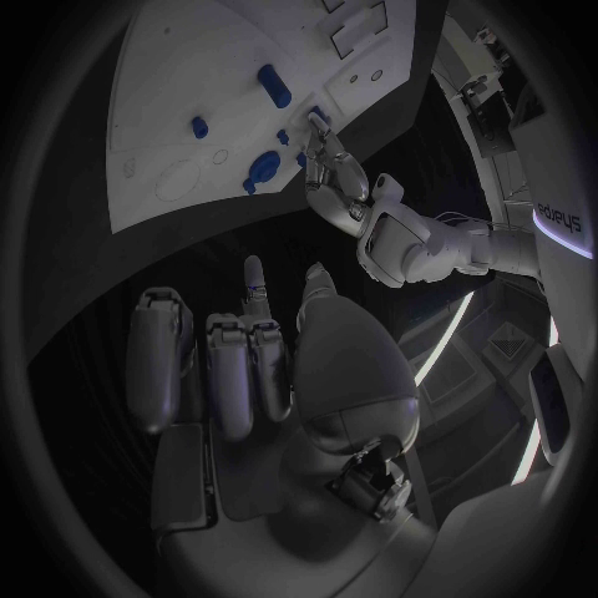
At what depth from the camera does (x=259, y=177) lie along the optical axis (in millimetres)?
263

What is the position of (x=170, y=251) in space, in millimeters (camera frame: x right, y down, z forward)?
(-266, -82, 291)

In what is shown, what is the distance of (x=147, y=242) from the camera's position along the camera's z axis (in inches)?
8.24

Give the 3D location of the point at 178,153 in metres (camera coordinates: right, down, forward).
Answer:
(-0.127, -0.127, 0.129)

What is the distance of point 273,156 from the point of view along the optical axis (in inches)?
9.52

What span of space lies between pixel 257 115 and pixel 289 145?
0.425 ft

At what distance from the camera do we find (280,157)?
27.6 centimetres

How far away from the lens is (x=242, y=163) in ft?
0.735

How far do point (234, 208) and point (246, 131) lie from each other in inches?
8.33

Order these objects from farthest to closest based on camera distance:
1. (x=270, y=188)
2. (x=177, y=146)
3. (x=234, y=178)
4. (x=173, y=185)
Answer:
(x=270, y=188) → (x=234, y=178) → (x=173, y=185) → (x=177, y=146)

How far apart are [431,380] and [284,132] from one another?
2436 millimetres

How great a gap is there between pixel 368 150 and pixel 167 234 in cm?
65.7

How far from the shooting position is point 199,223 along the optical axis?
0.296m

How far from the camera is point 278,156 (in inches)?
9.92

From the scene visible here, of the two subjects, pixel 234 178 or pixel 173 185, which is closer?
pixel 173 185

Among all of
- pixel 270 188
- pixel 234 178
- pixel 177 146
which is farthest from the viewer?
pixel 270 188

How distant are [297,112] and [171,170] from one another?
0.177 meters

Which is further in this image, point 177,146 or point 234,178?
point 234,178

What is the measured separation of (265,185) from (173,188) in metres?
0.216

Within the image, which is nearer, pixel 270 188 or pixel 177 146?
pixel 177 146

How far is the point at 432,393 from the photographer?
1.523m

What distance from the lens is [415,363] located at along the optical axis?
1847 millimetres

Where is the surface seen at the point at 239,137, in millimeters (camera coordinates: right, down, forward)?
(-66, -155, 158)
